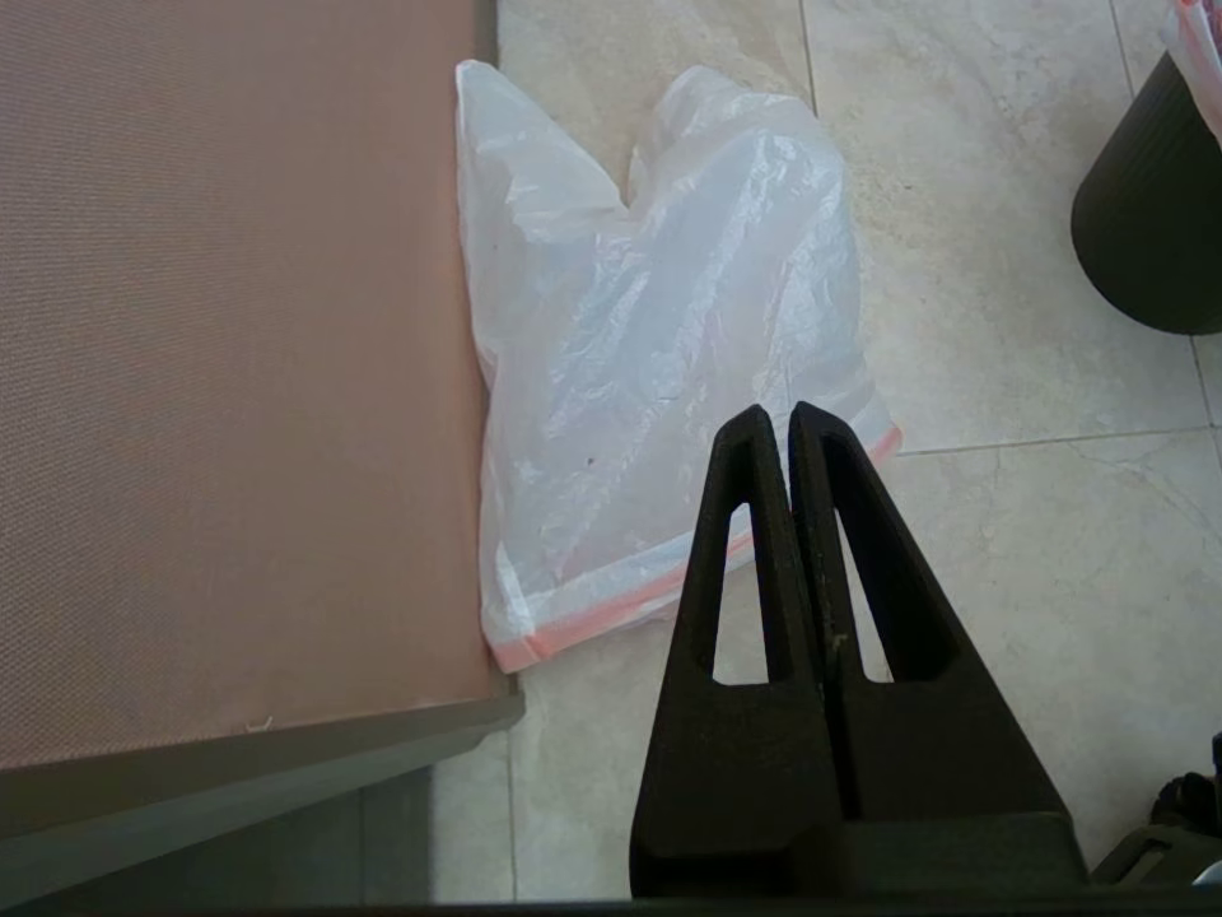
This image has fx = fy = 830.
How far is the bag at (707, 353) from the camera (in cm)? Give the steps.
Actual size: about 26.9 cm
Endpoints: (482, 366), (857, 345)
Size in the image = sqrt((857 - 482)^2 + (366 - 345)^2) = 376 px
Distance = focal length * actual size / size in the image = 830 * 26.9 / 376 = 59.4 cm
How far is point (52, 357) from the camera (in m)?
0.230
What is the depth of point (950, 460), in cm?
70.5
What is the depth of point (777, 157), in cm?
60.9
